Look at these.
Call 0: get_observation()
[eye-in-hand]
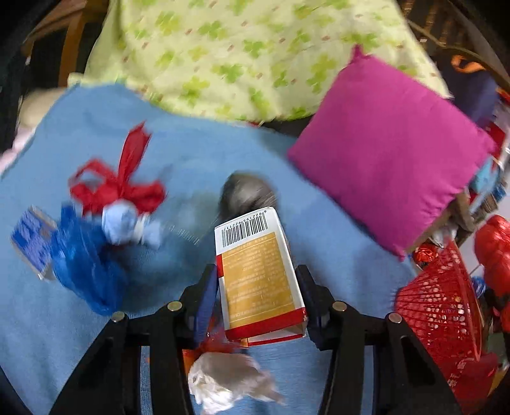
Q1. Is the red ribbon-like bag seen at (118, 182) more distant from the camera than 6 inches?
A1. yes

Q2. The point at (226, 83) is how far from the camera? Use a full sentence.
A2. The point at (226, 83) has a depth from the camera of 24.9 inches.

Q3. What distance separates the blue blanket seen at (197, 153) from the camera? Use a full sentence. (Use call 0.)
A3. The distance from the camera to the blue blanket seen at (197, 153) is 14.2 inches.

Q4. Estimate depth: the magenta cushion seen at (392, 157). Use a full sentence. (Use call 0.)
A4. The scene depth at the magenta cushion seen at (392, 157) is 10.5 inches.

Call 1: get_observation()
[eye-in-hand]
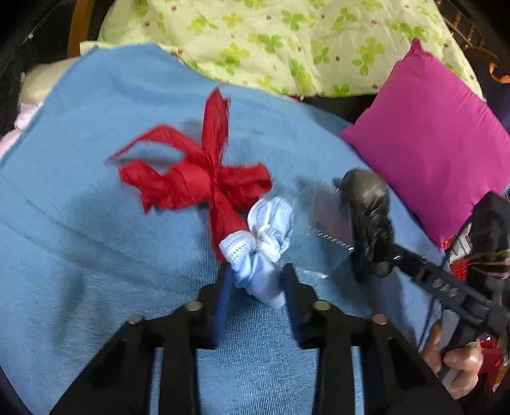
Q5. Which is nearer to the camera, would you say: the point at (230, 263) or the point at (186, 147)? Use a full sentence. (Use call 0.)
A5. Comparing the point at (230, 263) and the point at (186, 147), the smaller distance from the camera belongs to the point at (230, 263).

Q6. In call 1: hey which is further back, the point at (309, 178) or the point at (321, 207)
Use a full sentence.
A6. Comparing how far the point at (309, 178) and the point at (321, 207) are from the camera, the farther is the point at (309, 178).

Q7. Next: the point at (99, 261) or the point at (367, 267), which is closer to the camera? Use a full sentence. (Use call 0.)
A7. For the point at (99, 261) versus the point at (367, 267), closer to the camera is the point at (99, 261).

